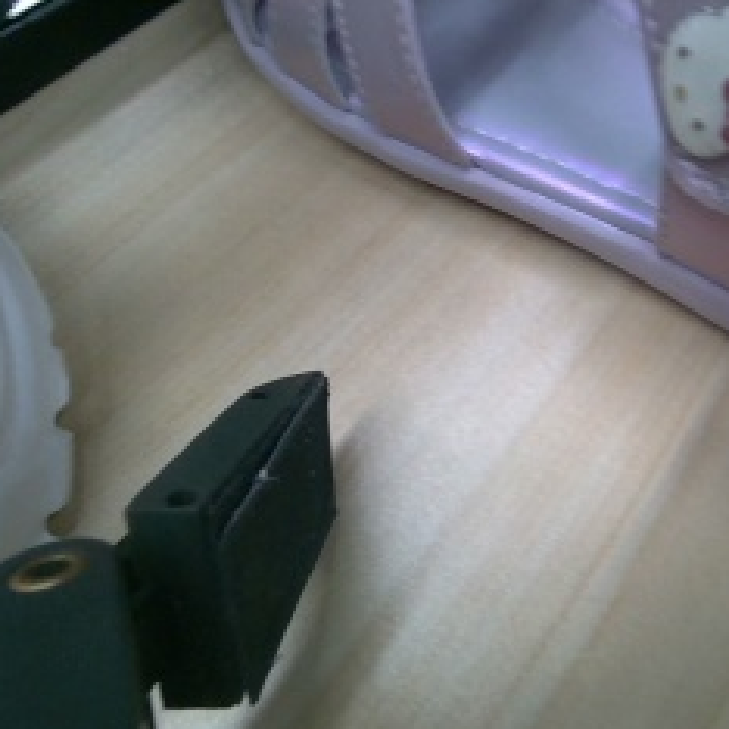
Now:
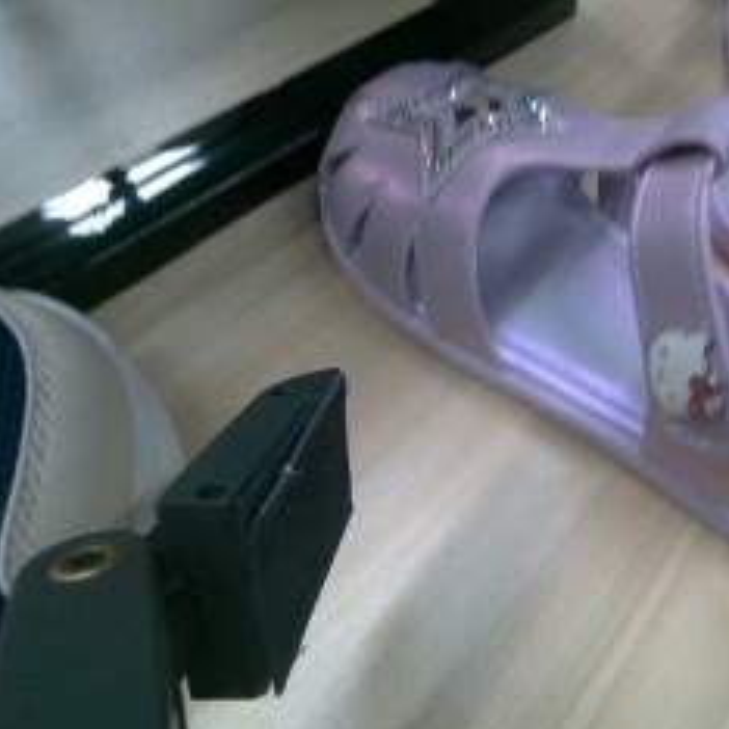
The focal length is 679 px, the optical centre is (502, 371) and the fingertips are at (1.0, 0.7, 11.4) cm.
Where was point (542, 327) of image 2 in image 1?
[518, 111]
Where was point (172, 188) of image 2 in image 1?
out of view
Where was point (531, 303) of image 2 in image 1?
[502, 84]
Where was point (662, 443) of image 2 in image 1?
[684, 225]
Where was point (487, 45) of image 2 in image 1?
out of view
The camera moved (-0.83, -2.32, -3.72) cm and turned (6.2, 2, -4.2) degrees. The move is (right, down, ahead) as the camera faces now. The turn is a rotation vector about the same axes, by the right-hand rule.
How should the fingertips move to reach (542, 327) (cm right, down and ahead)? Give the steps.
Same point in image 1: (518, 111)
Lens distortion: small
Without the rotation = (518, 111) rotated by (-6.2, -2, 4.2) degrees = (510, 193)
Disparity in y = 193 - 327 = -134 px
Pixels from centre = 193 - 371 = -178 px
Depth = (focal length · move down - pixels from centre · move ahead) / disparity = (679 · (-2.32) - (-178) · (-3.72)) / (-134) = (-1575.28 - 662.16) / (-134) = -2237.44 / (-134) = 16.7 cm
Right of the camera = (x - centre x) · depth / focal length = (542 - 502) · 16.7 / 679 = 1.0 cm
Down from the camera = (y - centre y) · depth / focal length = (327 - 371) · 16.7 / 679 = -1.1 cm
From the fingertips = (right, down, depth) - fingertips = (1.0, -1.1, 16.7) - (1.0, 0.7, 11.4) = (0.0, -1.8, 5.3) cm
Is that point where the fingertips would close? no
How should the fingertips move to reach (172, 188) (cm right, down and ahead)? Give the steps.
Same point in image 1: out of view, so can't triangulate
Estimated depth ≈ 18.2 cm
Right of the camera = (x - centre x) · depth / focal length = (172 - 502) · 18.2 / 679 = -8.8 cm
Down from the camera = (y - centre y) · depth / focal length = (188 - 371) · 18.2 / 679 = -4.9 cm
From the fingertips = (right, down, depth) - fingertips = (-8.8, -4.9, 18.2) - (1.0, 0.7, 11.4) = (-9.8, -5.6, 6.8) cm
Is that point where the fingertips would close? no
